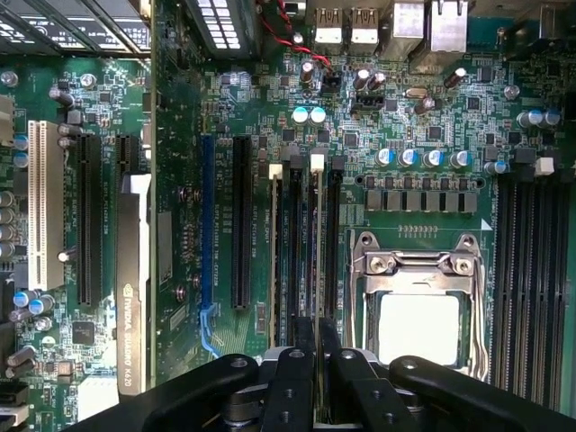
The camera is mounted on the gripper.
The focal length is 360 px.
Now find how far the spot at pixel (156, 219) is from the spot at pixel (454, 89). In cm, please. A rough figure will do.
That's roughly 17 centimeters.
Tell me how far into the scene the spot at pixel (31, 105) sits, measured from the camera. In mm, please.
Roughly 188 millimeters.
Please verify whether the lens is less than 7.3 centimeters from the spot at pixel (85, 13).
No.
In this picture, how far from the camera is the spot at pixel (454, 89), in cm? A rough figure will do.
19 centimeters.
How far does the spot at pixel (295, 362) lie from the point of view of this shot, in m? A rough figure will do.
Roughly 0.11 meters from the viewpoint.
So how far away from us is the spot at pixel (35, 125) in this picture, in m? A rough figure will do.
Depth: 0.17 meters.
